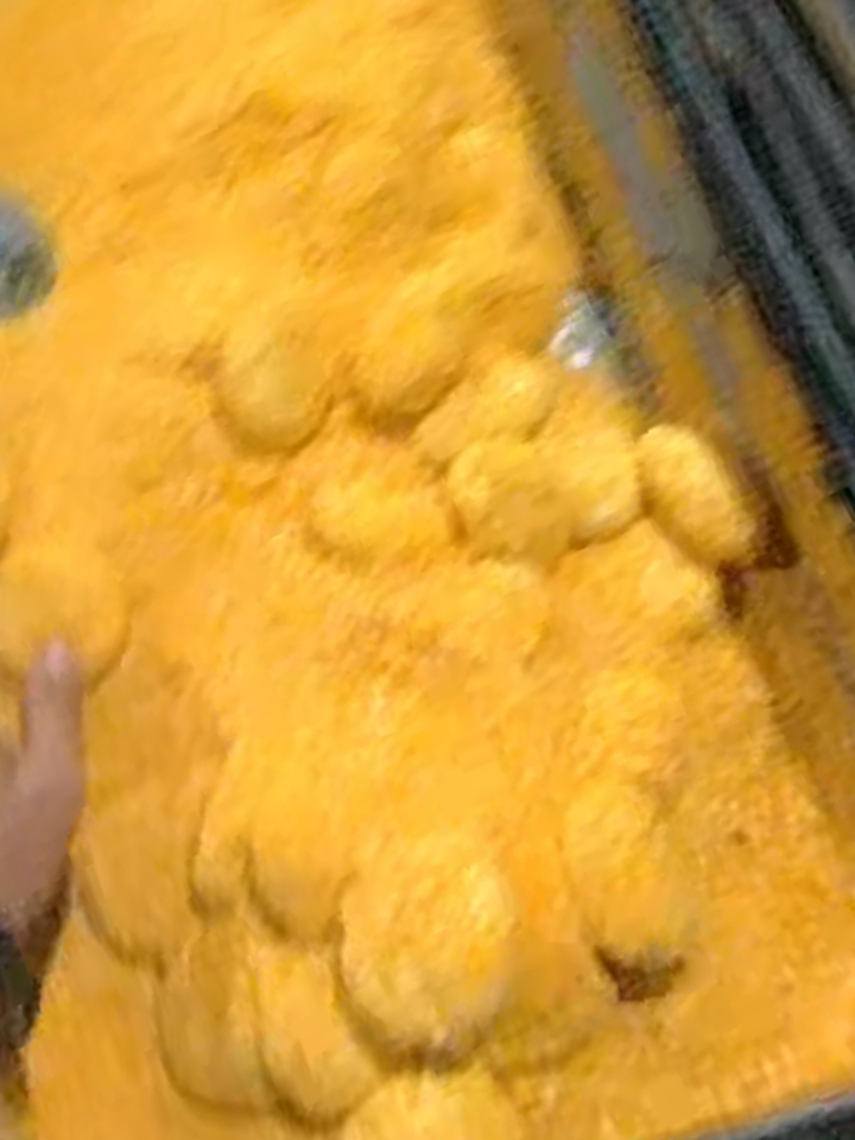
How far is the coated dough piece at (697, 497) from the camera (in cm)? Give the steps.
Edge pixels: (650, 428), (737, 569)
Physical size: about 6.9 cm
Size in the image = sqrt((737 - 650)^2 + (569 - 428)^2) = 166 px
Focal length: about 1290 px
Distance = focal length * physical size / size in the image = 1290 * 6.9 / 166 = 53.6 cm
